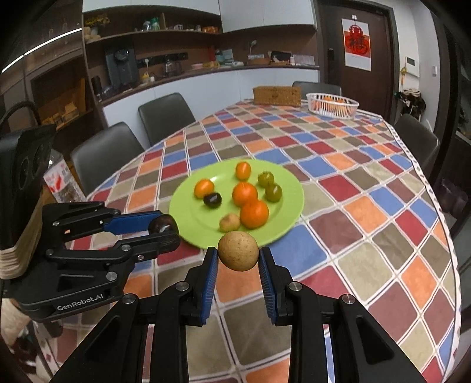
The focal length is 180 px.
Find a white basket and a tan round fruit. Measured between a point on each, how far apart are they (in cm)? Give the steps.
White basket: at (342, 108), depth: about 62.1 cm
Tan round fruit: at (238, 249), depth: about 11.1 cm
Gap across the image: about 63.6 cm
Depth gap = 62.1 - 11.1 = 51.0 cm
Straight-line distance = sqrt(gap across the image^2 + depth gap^2) = sqrt(63.6^2 + 51.0^2) = 81.5 cm
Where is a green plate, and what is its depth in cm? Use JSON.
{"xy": [197, 221], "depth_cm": 27.0}
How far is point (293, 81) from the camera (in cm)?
152.1
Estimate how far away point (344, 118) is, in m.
0.64
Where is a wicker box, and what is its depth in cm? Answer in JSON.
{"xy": [264, 95], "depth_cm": 83.9}
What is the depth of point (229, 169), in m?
0.36
